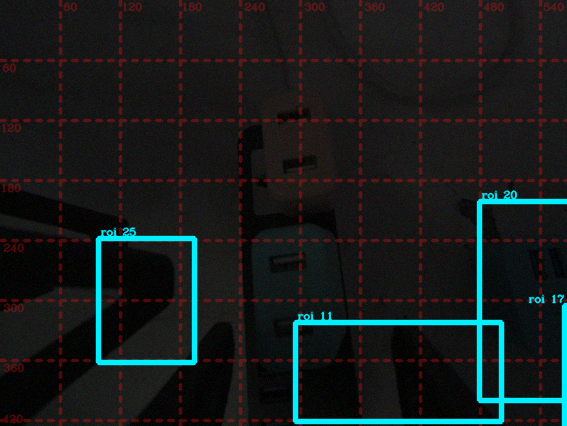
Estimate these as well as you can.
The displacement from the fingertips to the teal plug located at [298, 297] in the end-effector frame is 0.2 cm to the left, 1.5 cm up and 0.1 cm forward.
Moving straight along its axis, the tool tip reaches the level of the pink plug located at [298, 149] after 3.5 cm.
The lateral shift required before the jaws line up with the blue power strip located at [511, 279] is 9.5 cm to the right.
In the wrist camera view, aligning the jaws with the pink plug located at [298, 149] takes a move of 0.3 cm to the left and 4.9 cm up.
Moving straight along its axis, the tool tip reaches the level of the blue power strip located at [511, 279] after 3.3 cm.
